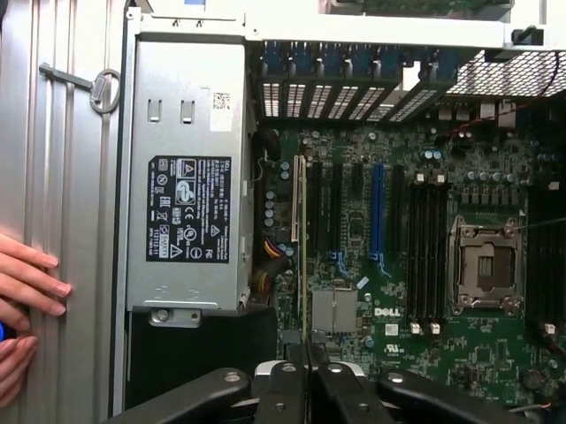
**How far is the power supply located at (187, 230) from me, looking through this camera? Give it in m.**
The power supply located at (187, 230) sits about 0.210 m away.

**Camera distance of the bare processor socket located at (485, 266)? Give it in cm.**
The camera is 35.6 cm from the bare processor socket located at (485, 266).

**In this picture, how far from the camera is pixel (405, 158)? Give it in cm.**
Roughly 35.9 cm from the viewpoint.

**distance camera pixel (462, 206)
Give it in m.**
That's 0.358 m.

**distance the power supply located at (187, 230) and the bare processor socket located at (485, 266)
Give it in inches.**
About 12.1 in apart.

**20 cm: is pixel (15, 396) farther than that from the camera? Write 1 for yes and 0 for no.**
1

